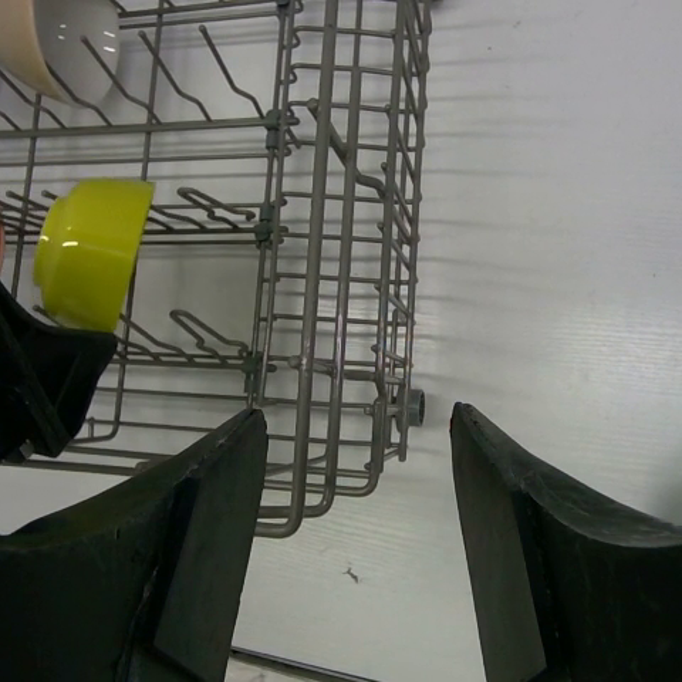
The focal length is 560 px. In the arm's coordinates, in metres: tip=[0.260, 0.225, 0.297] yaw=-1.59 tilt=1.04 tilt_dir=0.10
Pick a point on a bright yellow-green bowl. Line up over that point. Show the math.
Bright yellow-green bowl: pixel (93, 230)
Where the gripper would land: (452, 427)
Error right in the picture ≈ -0.192 m
Error up in the picture ≈ 0.116 m
Picture right, in the arm's axes = (cos(yaw), sin(yaw)) = (cos(-1.59), sin(-1.59)) = (-0.019, -1.000)
Picture up, in the arm's axes = (-sin(yaw), cos(yaw)) = (1.000, -0.019)
Move = error right × picture right + error up × picture up = -0.192 × (-0.019, -1.000) + 0.116 × (1.000, -0.019) = (0.120, 0.190) m
Goal = tip + move = (0.260, 0.225) + (0.120, 0.190) = (0.380, 0.415) m
Distance to move = √(0.120² + 0.190²) = 0.225 m
Lined up before the move (within 0.02 m)? 0.225 ≥ 0.02, so no
